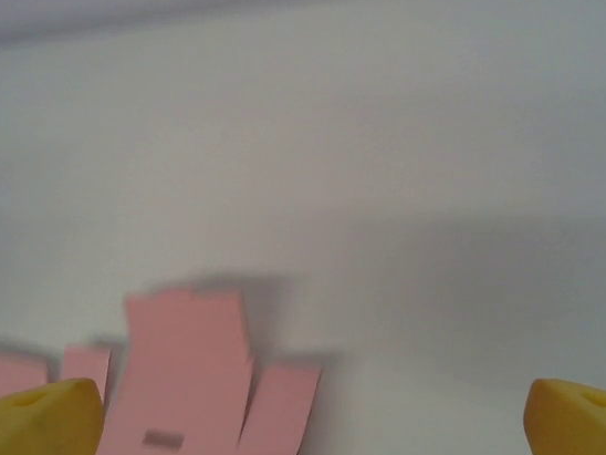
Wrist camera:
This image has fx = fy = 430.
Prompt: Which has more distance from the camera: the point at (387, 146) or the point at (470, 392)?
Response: the point at (387, 146)

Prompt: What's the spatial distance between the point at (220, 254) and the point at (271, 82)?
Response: around 6.8 in

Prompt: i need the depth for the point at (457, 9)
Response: around 14.3 in

